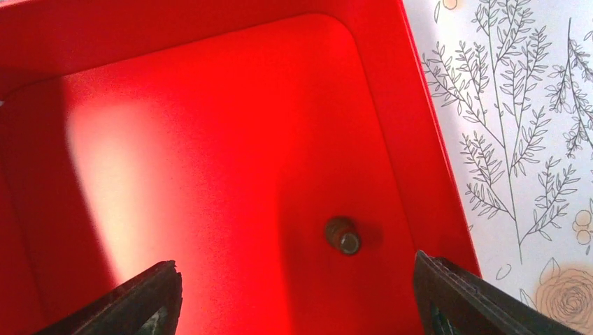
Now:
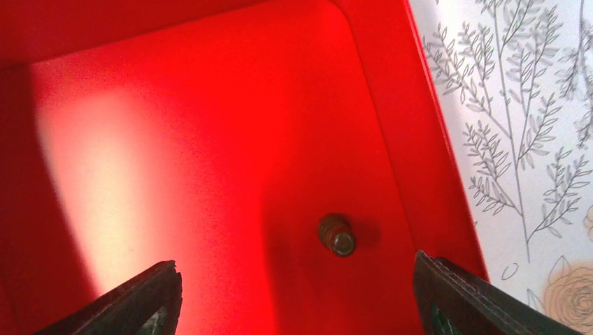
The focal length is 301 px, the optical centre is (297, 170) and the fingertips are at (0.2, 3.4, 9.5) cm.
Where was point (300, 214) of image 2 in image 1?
[309, 215]
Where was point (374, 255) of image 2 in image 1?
[377, 254]
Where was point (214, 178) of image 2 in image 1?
[228, 181]
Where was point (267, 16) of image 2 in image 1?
[278, 34]
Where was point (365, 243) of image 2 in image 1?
[369, 244]
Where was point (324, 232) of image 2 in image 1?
[331, 233]
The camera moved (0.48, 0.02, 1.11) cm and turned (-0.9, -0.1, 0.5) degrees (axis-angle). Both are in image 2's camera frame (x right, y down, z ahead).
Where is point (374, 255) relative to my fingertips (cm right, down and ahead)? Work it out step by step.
Match in image 1: (377, 254)
Lens distortion: small
Without the rotation = (377, 254) rotated by (0.9, 0.1, -0.5) degrees = (378, 248)
Shift in y = 248 - 255 = -7 px, too small to triangulate
Estimated depth ≈ 14.4 cm
Right of the camera = (x - centre x) × depth / focal length = (374 - 297) × 14.4 / 301 = 3.7 cm
Down from the camera = (y - centre y) × depth / focal length = (255 - 170) × 14.4 / 301 = 4.1 cm
Offset = (right, down, depth) - fingertips = (3.7, 4.1, 14.4) - (0.2, 3.4, 9.5) = (3.5, 0.7, 4.9) cm
Between the fingers? no
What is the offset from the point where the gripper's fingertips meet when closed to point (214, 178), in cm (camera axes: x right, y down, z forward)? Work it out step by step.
Match in image 1: (228, 181)
Lens distortion: small
Without the rotation = (228, 181) rotated by (0.9, 0.1, -0.5) degrees = (229, 177)
Shift in x = 229 - 214 = 15 px
Pixels from centre = 229 - 297 = -68 px
Depth = (focal length × move right - pixels from centre × move ahead) / shift = (301 × 0.48 - (-68) × 1.11) / 15 = (144.48 - (-75.48)) / 15 = 219.96 / 15 = 14.7 cm
Right of the camera = (x - centre x) × depth / focal length = (214 - 297) × 14.7 / 301 = -4.1 cm
Down from the camera = (y - centre y) × depth / focal length = (178 - 170) × 14.7 / 301 = 0.4 cm
Offset = (right, down, depth) - fingertips = (-4.1, 0.4, 14.7) - (0.2, 3.4, 9.5) = (-4.3, -3.0, 5.2) cm
Between the fingers? no
